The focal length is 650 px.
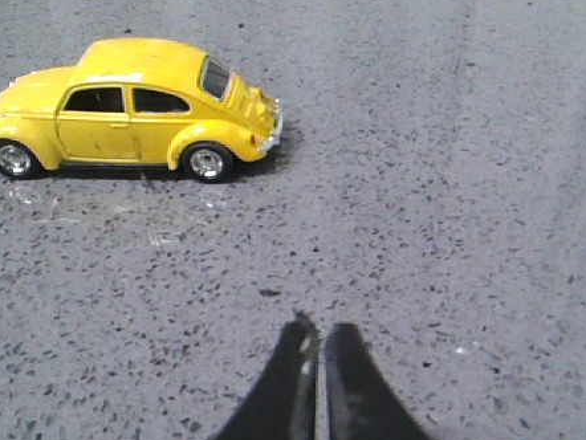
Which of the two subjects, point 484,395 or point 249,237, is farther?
point 249,237

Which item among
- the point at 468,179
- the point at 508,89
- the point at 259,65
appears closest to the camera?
the point at 468,179

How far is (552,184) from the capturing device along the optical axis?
23.4 centimetres

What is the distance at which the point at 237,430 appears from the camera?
0.262ft

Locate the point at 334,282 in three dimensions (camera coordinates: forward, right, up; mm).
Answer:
(197, 13, -19)

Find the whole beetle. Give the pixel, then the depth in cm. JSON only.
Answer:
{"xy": [130, 125], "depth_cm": 22.9}

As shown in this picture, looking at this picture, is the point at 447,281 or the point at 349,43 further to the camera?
the point at 349,43

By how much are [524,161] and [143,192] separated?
0.144 meters

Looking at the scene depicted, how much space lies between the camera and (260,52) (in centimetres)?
33.0

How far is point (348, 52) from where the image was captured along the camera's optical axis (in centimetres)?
32.9

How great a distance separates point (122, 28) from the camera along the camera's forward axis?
357 mm

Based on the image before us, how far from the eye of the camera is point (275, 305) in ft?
0.624

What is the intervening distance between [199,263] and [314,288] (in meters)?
0.038

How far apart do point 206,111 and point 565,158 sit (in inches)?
5.44

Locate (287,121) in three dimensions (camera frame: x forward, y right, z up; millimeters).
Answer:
(274, -3, 42)

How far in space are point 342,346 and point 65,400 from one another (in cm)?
9.4

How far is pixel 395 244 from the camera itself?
21.1 centimetres

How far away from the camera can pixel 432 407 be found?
0.162 metres
